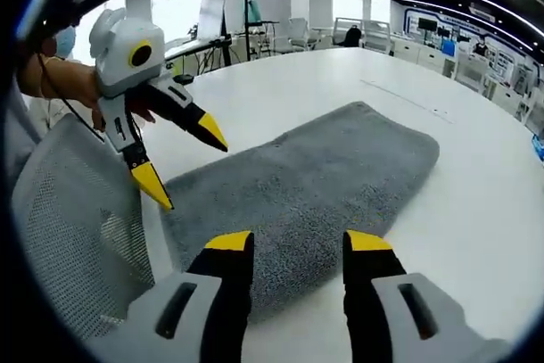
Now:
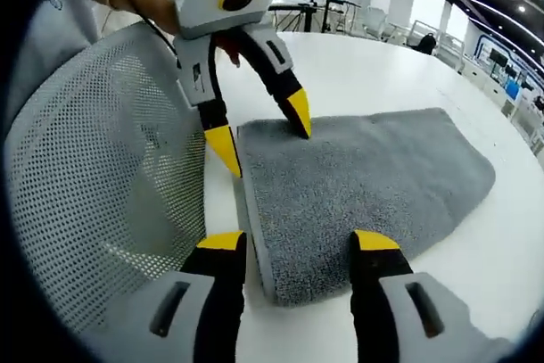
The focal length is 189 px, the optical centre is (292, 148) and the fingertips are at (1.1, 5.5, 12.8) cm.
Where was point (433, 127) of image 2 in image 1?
[351, 124]
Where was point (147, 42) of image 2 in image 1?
[75, 130]
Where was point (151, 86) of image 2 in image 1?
[88, 170]
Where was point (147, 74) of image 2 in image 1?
[82, 160]
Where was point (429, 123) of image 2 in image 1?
[345, 122]
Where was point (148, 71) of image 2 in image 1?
[82, 157]
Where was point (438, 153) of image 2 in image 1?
[361, 150]
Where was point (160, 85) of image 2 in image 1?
[94, 167]
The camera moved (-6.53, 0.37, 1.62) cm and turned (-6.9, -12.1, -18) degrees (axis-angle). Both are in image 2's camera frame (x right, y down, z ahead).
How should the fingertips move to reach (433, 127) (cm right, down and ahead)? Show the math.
Same point in image 1: (351, 124)
Lens distortion: too large to triangulate
Depth by eye ≈ 23.5 cm
Right of the camera ≈ 22.3 cm
Down from the camera ≈ -3.4 cm
Offset = (right, down, depth) - fingertips = (22.3, -3.4, 23.5) - (1.1, 5.5, 12.8) = (21.2, -8.9, 10.7) cm
Would closing now pinch that exact spot? no
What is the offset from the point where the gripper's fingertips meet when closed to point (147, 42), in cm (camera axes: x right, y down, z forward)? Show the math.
Same point in image 1: (75, 130)
Lens distortion: too large to triangulate
Depth by eye ≈ 14.4 cm
Right of the camera ≈ -17.0 cm
Down from the camera ≈ -12.5 cm
Offset = (right, down, depth) - fingertips = (-17.0, -12.5, 14.4) - (1.1, 5.5, 12.8) = (-18.1, -18.0, 1.6) cm
Would closing now pinch that exact spot? no
